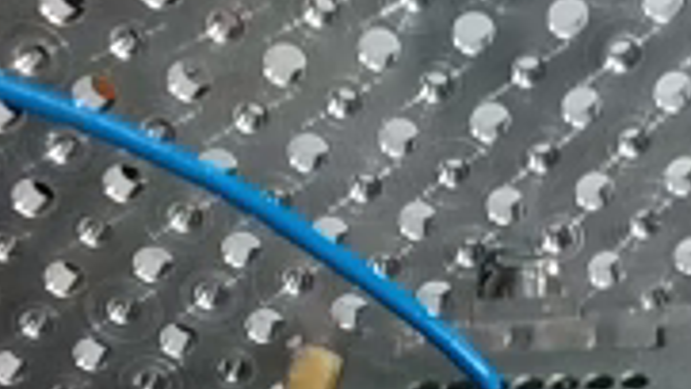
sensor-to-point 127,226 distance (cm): 26.4
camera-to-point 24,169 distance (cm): 26.0
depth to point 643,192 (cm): 25.0
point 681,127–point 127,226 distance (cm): 12.4
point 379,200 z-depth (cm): 25.7
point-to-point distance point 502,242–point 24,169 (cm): 10.4
